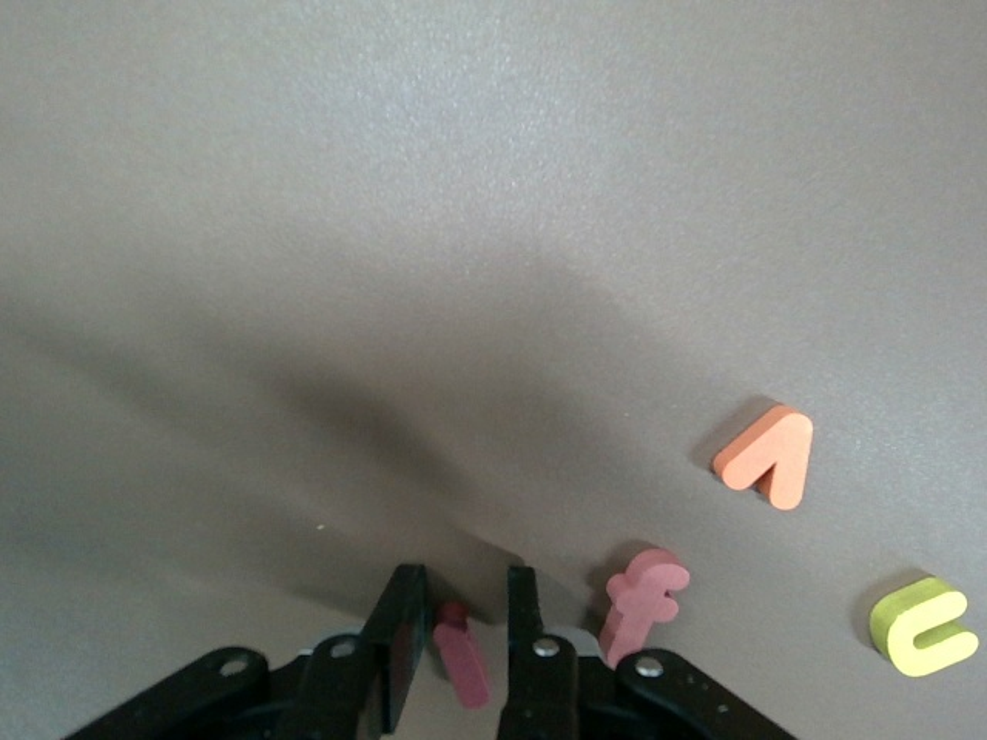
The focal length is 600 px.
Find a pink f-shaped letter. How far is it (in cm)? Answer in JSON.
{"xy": [640, 602], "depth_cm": 15.2}
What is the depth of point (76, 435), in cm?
13.9
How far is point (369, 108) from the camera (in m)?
0.13
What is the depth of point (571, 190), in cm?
13.4
